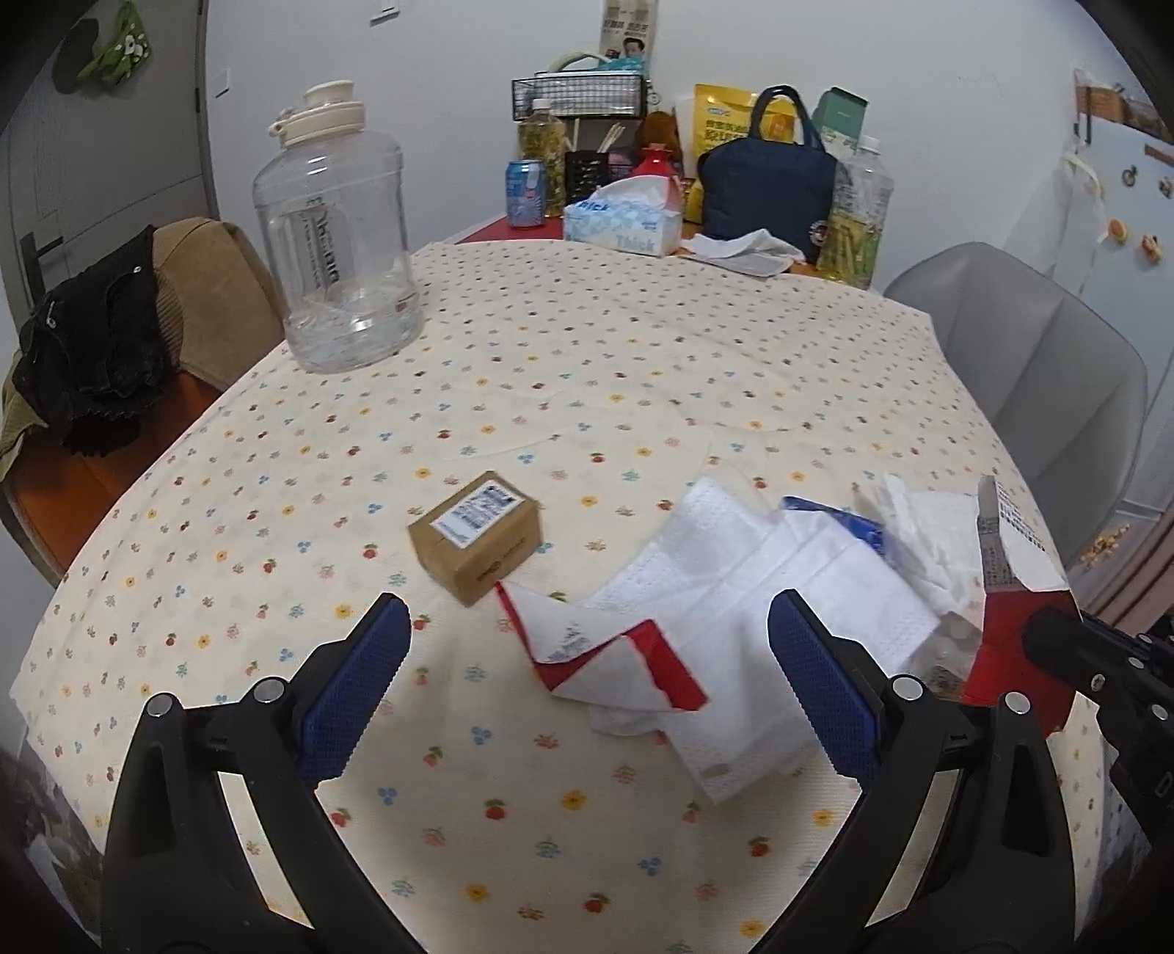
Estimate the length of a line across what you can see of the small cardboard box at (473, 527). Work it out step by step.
Physical size ≈ 3.9 cm
Edge pixels: (449, 498), (511, 572)
Size in the image = √((511 − 449)² + (572 − 498)²) = 97 px
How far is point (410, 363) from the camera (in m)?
0.311
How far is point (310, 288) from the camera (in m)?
0.263
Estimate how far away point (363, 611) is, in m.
0.165
